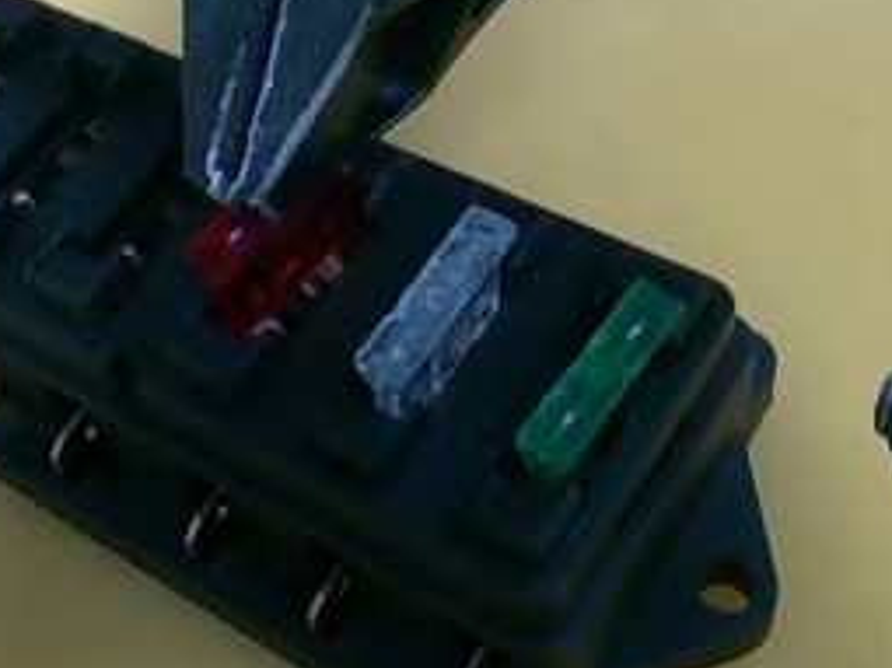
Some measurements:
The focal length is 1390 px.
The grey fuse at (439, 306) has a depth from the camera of 0.119 m.
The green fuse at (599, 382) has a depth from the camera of 0.116 m.
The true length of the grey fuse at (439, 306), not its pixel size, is 0.020 m.
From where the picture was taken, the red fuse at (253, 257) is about 0.125 m away.
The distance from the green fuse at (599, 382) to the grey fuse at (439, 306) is 0.015 m.
